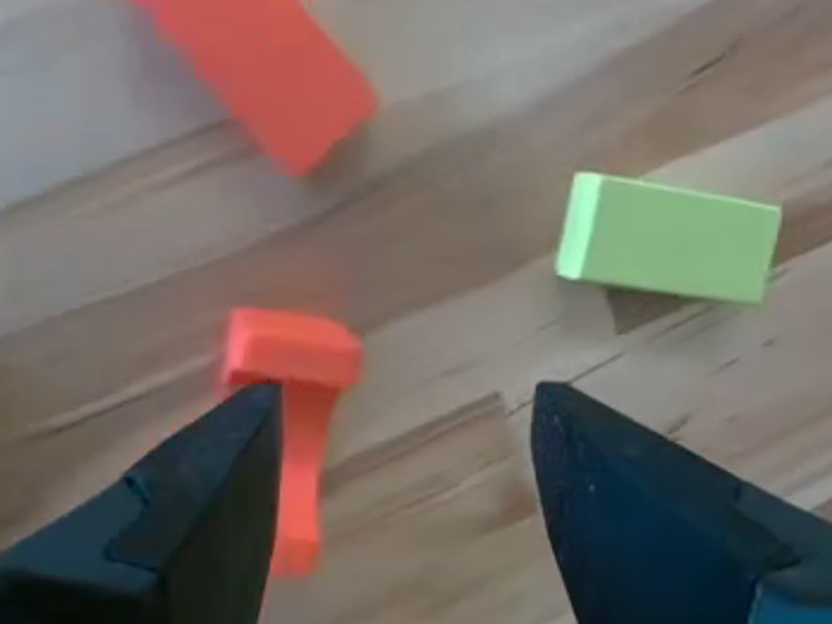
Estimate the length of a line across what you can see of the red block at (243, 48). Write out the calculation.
Real size ~ 2.9 cm
Edges: (207, 80), (298, 1)
Apparent size = sqrt((298 - 207)**2 + (80 - 1)**2) = 121 px
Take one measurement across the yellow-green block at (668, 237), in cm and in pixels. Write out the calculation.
Real size ~ 2.8 cm
Edges: (660, 289), (677, 188)
Apparent size = sqrt((677 - 660)**2 + (289 - 188)**2) = 102 px
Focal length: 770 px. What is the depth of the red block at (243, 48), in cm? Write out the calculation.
Depth = focal length * real size / apparent size = 770 * 2.9 / 121 = 18.5 cm
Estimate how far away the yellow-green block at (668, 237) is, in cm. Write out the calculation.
Depth = focal length * real size / apparent size = 770 * 2.8 / 102 = 21.1 cm
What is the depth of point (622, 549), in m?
0.082
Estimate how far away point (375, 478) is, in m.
0.224
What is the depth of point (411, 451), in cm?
22.5
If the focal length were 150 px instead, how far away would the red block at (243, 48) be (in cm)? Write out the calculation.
Depth = focal length * real size / apparent size = 150 * 2.9 / 121 = 3.6 cm
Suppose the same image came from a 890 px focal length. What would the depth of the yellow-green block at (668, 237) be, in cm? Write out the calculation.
Depth = focal length * real size / apparent size = 890 * 2.8 / 102 = 24.4 cm
